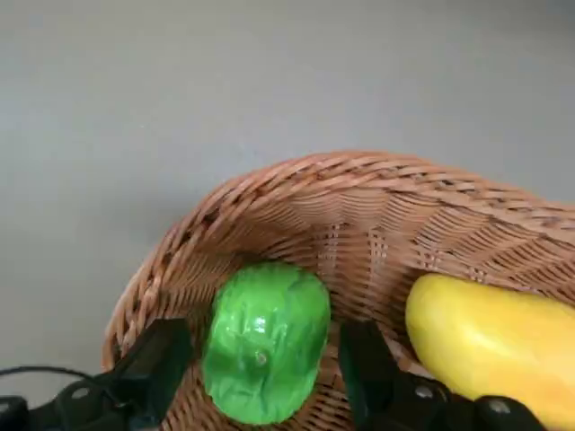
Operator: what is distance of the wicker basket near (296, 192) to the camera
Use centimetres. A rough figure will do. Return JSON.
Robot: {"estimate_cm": 16}
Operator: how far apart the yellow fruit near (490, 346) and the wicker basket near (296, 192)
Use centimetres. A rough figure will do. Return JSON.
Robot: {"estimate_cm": 12}
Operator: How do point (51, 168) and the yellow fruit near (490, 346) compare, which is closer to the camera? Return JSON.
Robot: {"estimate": "yellow fruit near (490, 346)"}
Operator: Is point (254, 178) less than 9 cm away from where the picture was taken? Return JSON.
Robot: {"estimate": false}
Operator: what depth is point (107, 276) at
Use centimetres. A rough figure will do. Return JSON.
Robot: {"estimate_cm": 23}
